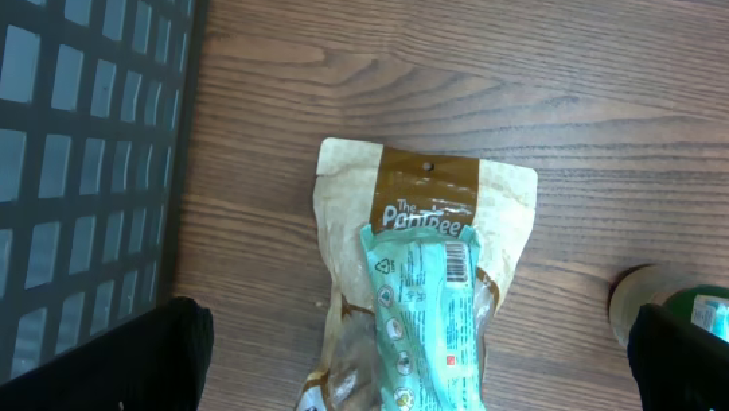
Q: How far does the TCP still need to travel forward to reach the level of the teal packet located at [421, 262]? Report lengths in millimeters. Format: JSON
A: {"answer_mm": 143}
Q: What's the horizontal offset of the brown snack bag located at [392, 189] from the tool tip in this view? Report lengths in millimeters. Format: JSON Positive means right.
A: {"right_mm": -15}
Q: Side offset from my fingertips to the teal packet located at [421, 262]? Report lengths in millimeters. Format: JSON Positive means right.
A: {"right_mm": 4}
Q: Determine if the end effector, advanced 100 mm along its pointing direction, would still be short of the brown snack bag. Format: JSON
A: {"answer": true}
